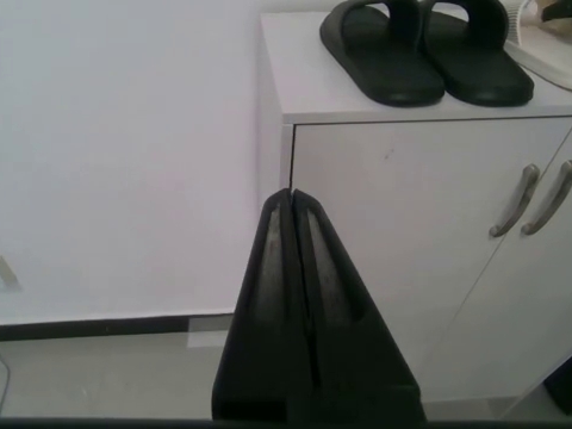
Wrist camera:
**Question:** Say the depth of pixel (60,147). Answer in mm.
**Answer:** 642 mm

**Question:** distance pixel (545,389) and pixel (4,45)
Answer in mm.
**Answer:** 1361 mm

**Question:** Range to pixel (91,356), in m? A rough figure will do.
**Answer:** 0.96 m

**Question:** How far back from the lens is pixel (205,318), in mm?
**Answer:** 1018 mm

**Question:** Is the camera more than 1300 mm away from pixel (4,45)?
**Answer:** no

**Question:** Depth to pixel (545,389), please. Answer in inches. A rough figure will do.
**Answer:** 40 in

